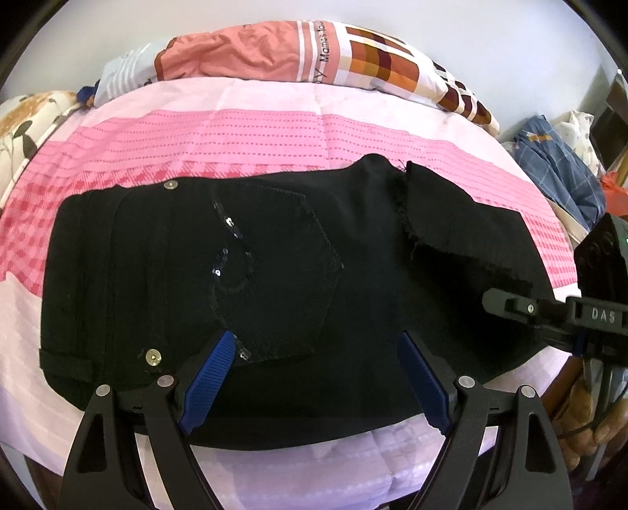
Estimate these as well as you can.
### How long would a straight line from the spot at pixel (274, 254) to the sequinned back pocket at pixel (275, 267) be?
About 0.8 cm

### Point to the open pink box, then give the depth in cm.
There isn't an open pink box in this view.

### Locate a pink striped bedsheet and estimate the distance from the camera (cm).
(255, 130), 25.5 cm

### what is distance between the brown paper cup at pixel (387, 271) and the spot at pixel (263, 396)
I don't see the brown paper cup anywhere in the frame.

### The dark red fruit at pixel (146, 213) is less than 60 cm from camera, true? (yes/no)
There isn't a dark red fruit in this view.

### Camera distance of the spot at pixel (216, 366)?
About 8.4 cm

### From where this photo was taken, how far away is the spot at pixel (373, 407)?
About 12.8 cm

